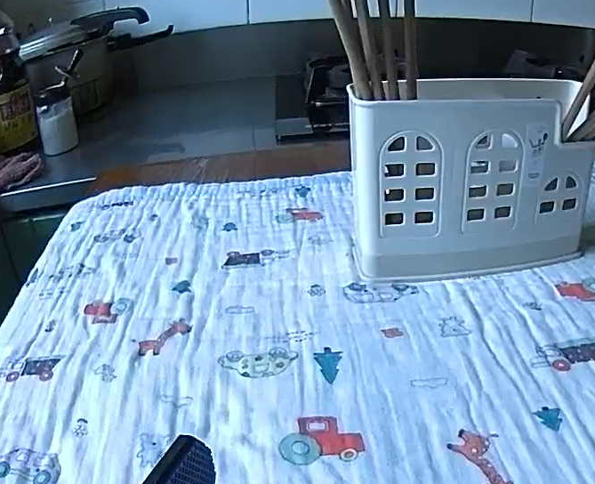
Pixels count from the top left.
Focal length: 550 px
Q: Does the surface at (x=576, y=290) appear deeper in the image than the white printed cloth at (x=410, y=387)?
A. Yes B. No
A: A
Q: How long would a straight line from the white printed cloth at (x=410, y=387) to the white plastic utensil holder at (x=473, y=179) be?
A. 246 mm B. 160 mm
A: B
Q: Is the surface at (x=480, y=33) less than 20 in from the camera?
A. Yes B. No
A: B
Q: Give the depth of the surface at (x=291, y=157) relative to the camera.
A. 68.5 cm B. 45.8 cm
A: A
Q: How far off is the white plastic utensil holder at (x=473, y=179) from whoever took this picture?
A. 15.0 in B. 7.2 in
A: A
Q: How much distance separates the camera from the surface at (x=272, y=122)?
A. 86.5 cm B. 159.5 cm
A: A
